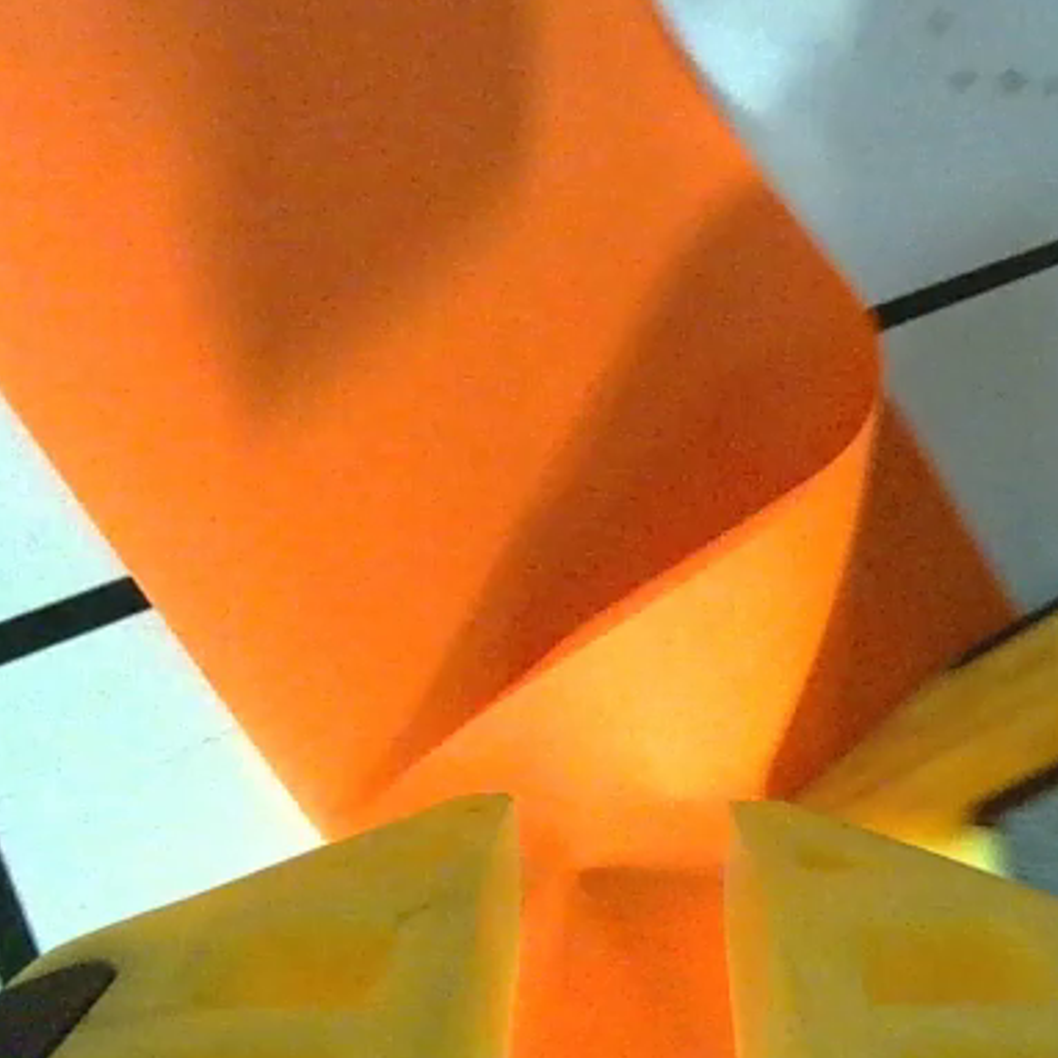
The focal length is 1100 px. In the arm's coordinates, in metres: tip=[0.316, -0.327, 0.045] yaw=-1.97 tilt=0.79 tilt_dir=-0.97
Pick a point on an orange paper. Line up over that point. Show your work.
Orange paper: at (272, 117)
Going straight down, the gripper lands at: (471, 803)
Error right in the picture ~ -0.026 m
Error up in the picture ~ 0.077 m
Picture right, in the arm's axes = (cos(yaw), sin(yaw)) = (cos(-1.97), sin(-1.97)) = (-0.389, -0.921)
Picture up, in the arm's axes = (-sin(yaw), cos(yaw)) = (0.921, -0.389)
Move = error right * picture right + error up * picture up = -0.026 * (-0.389, -0.921) + 0.077 * (0.921, -0.389) = (0.081, -0.006) m
Target = tip + move = (0.316, -0.327) + (0.081, -0.006) = (0.397, -0.333) m
Distance to move = sqrt(0.081**2 + (-0.006)**2) = 0.081 m
Lined up to begin with (within 0.02 m)? 0.081 >= 0.02, so no
